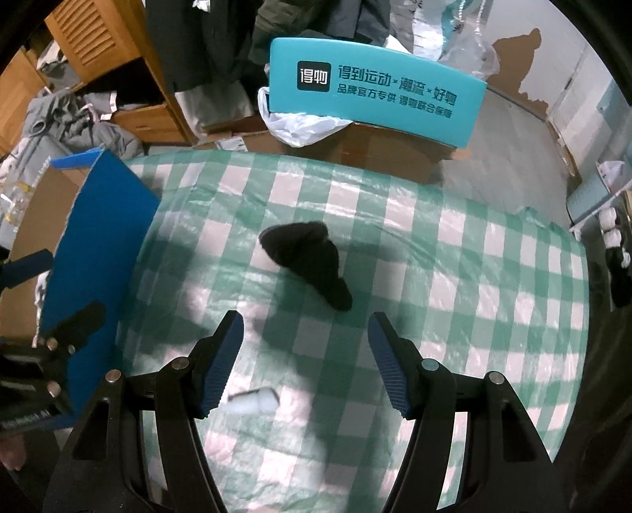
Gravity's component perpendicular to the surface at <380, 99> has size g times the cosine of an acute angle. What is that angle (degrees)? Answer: 69
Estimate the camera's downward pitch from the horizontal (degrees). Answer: 75
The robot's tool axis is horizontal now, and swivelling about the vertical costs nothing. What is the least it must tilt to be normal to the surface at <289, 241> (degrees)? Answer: 62
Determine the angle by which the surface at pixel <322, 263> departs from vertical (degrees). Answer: 79
